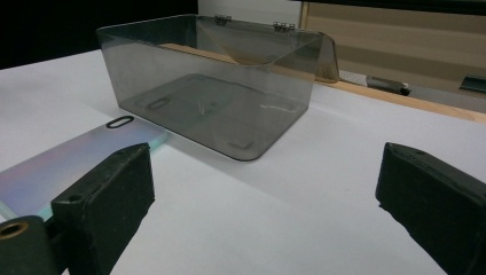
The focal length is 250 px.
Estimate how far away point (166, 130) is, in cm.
29.7
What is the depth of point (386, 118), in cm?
33.0
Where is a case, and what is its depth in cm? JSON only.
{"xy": [73, 164], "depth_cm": 24.0}
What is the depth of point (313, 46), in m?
0.270
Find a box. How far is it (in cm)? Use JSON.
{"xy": [212, 83], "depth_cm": 21.8}
